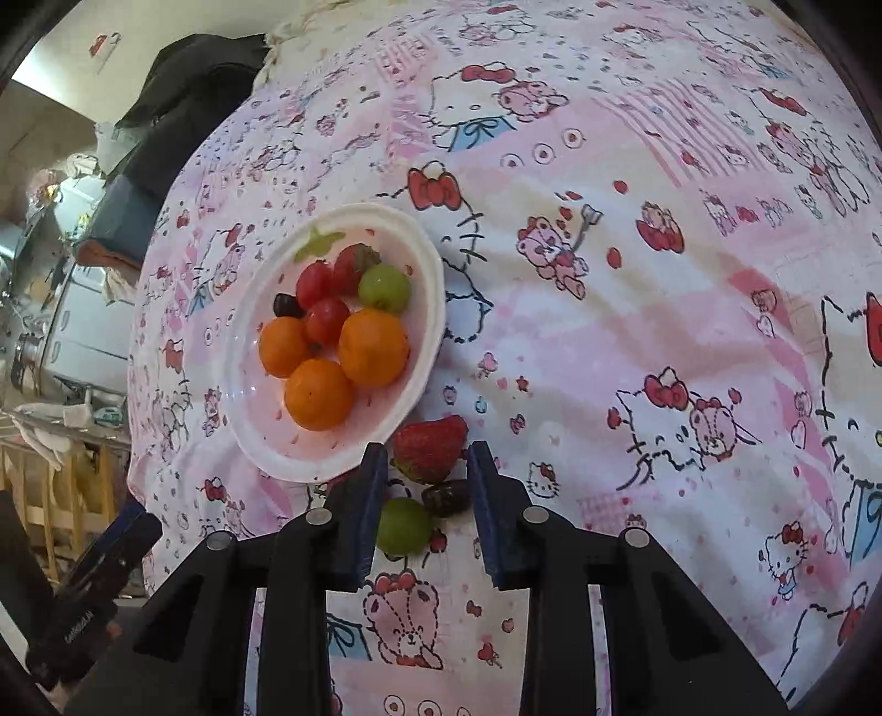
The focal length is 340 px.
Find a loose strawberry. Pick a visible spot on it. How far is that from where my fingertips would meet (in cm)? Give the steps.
Where the fingertips would meet: at (430, 459), depth: about 12.9 cm
Loose strawberry: at (430, 446), depth: about 15.2 cm
Ahead = object depth - fingertip depth = 15.2 - 12.9 = 2.3 cm
Right of the fingertips: about 0.1 cm
Down from the fingertips: about 0.0 cm
Distance = sqrt(ahead^2 + right^2 + down^2) = sqrt(2.3^2 + 0.1^2 + 0.0^2) = 2.3 cm
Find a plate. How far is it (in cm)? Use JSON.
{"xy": [243, 396], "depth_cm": 24.2}
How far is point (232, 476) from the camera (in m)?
0.230
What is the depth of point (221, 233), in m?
0.347
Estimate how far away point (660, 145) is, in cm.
12.9
